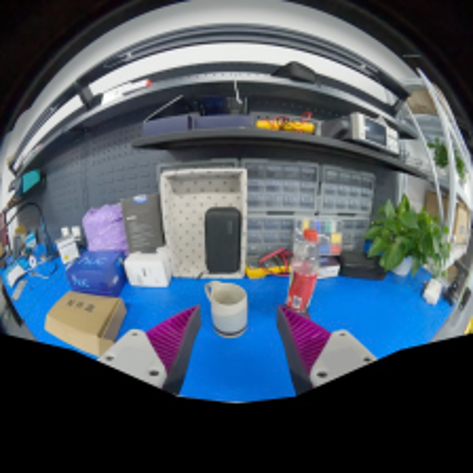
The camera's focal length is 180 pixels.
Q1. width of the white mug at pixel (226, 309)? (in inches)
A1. 3 in.

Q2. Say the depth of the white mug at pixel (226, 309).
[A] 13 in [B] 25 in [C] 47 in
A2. A

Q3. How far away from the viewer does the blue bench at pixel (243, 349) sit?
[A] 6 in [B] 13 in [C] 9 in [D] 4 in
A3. B

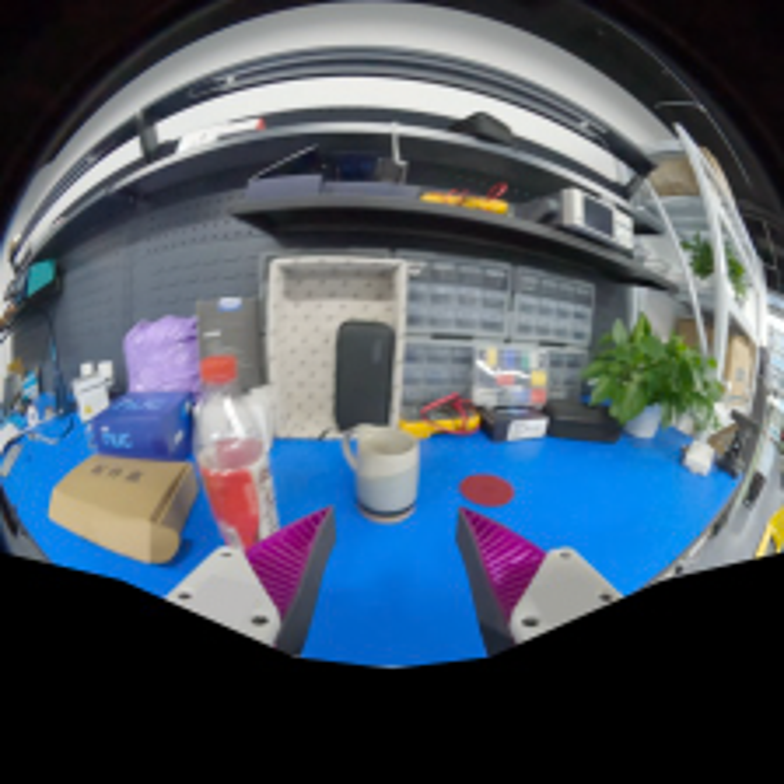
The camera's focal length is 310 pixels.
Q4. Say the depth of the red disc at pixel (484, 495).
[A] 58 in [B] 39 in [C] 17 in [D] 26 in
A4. C

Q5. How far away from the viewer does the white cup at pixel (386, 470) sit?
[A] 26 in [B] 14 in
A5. B

